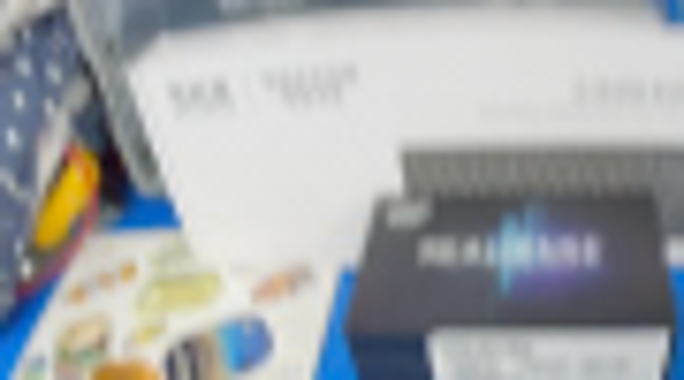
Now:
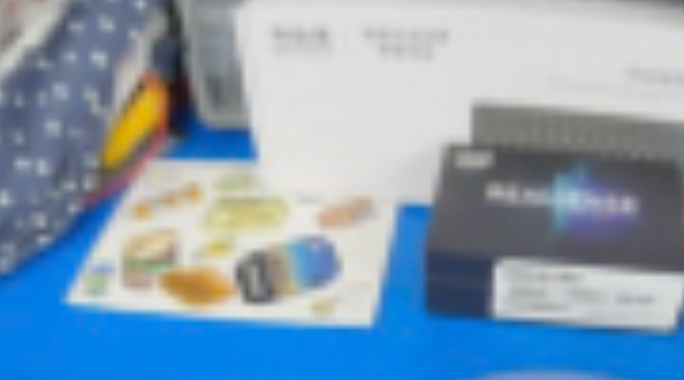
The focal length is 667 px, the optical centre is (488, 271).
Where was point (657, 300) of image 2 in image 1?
[634, 362]
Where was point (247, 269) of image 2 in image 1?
[176, 356]
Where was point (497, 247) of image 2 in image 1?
[429, 317]
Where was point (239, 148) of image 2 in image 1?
[171, 217]
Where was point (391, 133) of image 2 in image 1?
[316, 189]
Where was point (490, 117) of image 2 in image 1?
[422, 161]
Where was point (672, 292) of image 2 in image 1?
[652, 351]
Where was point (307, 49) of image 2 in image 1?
[207, 105]
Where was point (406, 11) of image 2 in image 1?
[307, 49]
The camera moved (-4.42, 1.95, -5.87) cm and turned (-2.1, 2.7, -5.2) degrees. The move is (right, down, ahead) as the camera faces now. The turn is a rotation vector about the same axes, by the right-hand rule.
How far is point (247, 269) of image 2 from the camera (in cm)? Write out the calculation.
Match in image 1: (176, 356)
Lens distortion: too large to triangulate
Estimated depth ≈ 39.2 cm
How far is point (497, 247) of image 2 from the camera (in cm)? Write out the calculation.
Match in image 1: (429, 317)
Lens distortion: small
Corrected for the turn = (429, 317) rotated by (2.1, -2.7, 5.2) degrees = (394, 286)
Disparity in x = 394 - 497 = -103 px
Pixels from centre = 394 - 488 = -94 px
Depth = (focal length · move right - pixels from centre · move ahead) / disparity = (667 · (-4.42) - (-94) · (-5.87)) / (-103) = (-2948.14 - 551.78) / (-103) = -3499.92 / (-103) = 34.0 cm
